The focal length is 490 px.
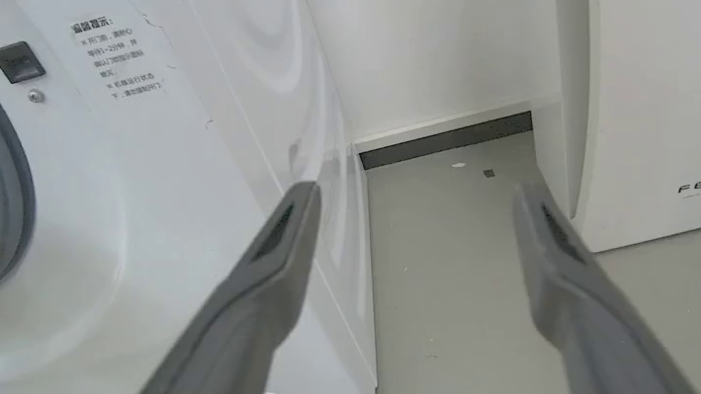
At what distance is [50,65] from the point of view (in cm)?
30.6

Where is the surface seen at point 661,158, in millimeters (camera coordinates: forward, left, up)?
(513, -353, 43)

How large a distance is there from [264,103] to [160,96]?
13.0cm

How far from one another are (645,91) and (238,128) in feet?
1.296

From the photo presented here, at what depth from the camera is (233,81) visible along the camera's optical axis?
1.180ft

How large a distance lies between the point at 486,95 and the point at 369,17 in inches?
9.91

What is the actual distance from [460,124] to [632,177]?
38.9 cm

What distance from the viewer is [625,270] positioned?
0.606m

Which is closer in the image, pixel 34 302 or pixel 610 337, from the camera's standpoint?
pixel 610 337

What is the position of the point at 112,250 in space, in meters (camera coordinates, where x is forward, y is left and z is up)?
(0.396, 0.181, -0.040)

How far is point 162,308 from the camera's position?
1.349 feet

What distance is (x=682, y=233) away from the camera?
2.012 feet

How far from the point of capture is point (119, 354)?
0.448 m

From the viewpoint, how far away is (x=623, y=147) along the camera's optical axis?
50.4 cm

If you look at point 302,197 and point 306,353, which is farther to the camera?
point 306,353

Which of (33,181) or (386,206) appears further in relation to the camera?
(386,206)

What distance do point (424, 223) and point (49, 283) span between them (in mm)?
525

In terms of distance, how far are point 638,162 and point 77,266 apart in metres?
0.559

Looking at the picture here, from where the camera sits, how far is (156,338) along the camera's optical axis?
0.435 m

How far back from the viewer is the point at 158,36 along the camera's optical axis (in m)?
0.275

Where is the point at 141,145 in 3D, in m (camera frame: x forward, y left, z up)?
(0.318, 0.129, 0.033)

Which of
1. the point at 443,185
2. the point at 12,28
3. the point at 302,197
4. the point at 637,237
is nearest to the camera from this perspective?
the point at 302,197

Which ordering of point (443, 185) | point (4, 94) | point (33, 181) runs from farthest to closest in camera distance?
point (443, 185) > point (33, 181) > point (4, 94)
